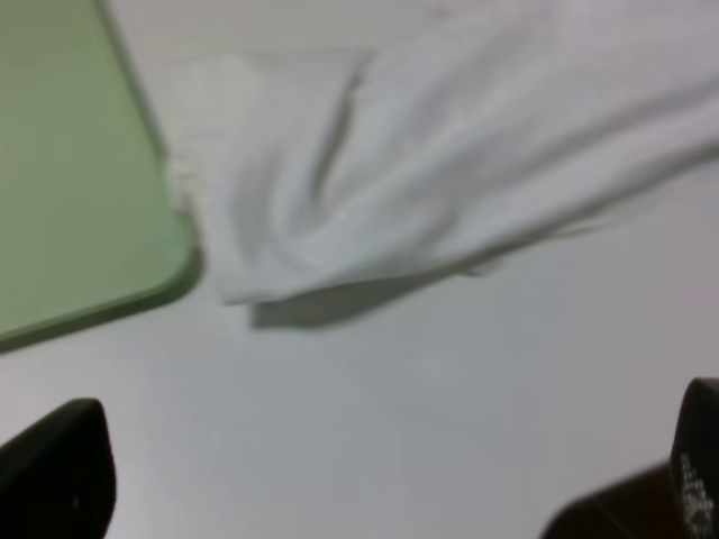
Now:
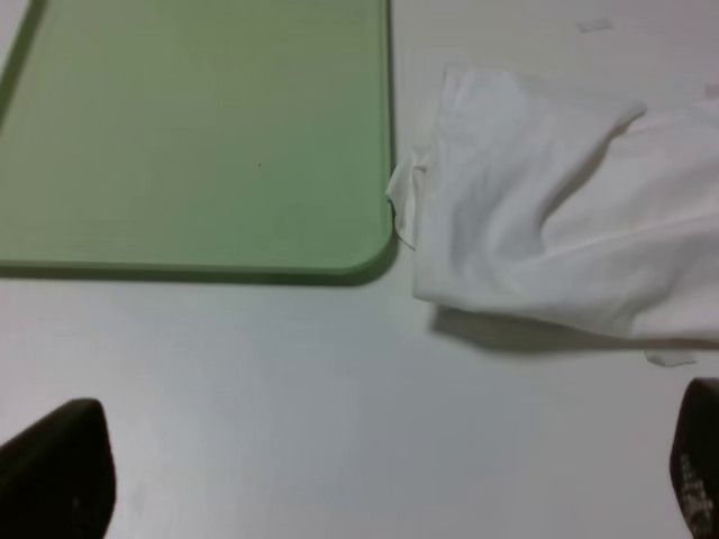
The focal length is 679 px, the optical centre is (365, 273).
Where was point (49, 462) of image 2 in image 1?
on the gripper
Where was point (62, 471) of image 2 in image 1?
on the gripper
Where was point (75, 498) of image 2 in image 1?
on the gripper
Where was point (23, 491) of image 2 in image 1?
on the gripper
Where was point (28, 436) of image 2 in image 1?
on the gripper
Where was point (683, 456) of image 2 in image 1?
on the gripper
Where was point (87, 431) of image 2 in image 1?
on the gripper
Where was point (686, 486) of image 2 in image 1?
on the gripper
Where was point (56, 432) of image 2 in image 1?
on the gripper
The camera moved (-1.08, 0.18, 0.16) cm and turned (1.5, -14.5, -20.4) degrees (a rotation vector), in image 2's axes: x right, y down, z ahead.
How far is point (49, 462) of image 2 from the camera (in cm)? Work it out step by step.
Match in image 1: it moves with the camera, so can't triangulate
Estimated depth ~ 10.3 cm
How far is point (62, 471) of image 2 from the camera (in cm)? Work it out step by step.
Match in image 1: it moves with the camera, so can't triangulate
Estimated depth ~ 10.6 cm
